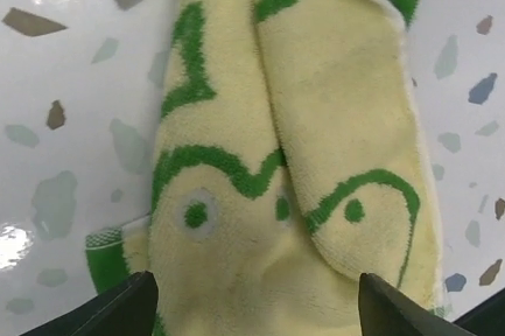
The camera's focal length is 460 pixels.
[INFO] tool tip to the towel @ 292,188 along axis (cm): 5.1
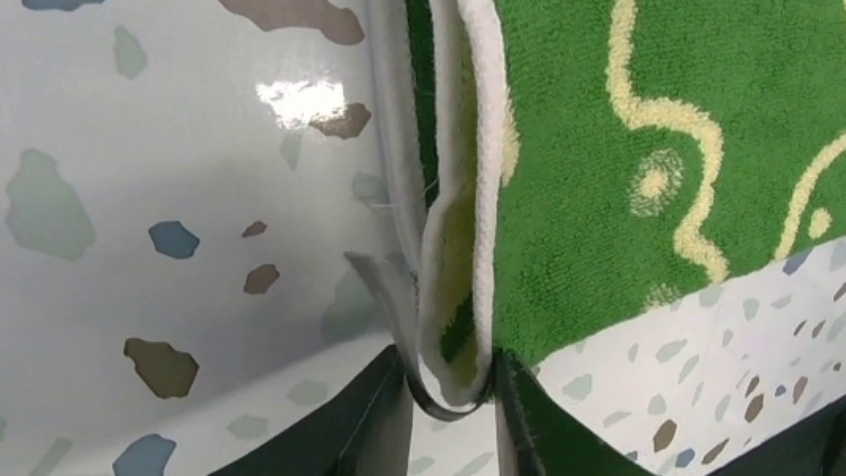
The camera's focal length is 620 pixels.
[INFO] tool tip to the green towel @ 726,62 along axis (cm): 6.4
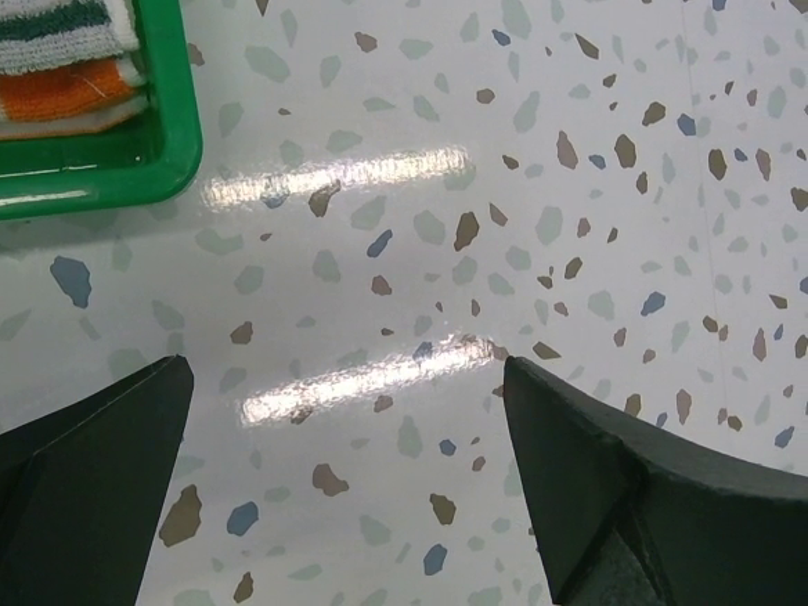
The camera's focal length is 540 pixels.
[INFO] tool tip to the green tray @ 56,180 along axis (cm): 4.4
